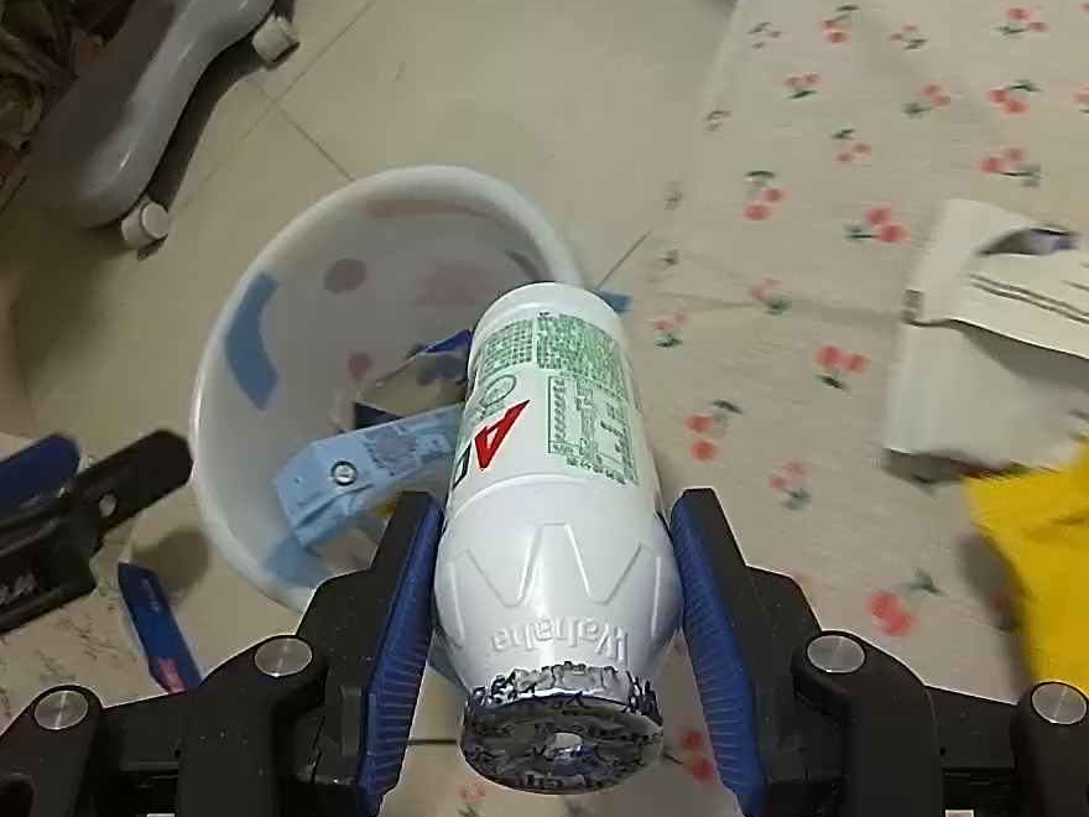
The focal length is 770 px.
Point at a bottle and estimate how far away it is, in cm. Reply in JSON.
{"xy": [557, 573], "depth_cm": 9.2}
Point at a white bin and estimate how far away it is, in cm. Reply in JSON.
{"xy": [400, 260], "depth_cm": 36.5}
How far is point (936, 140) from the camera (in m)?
0.214
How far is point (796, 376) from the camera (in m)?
0.208
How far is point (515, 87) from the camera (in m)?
0.767
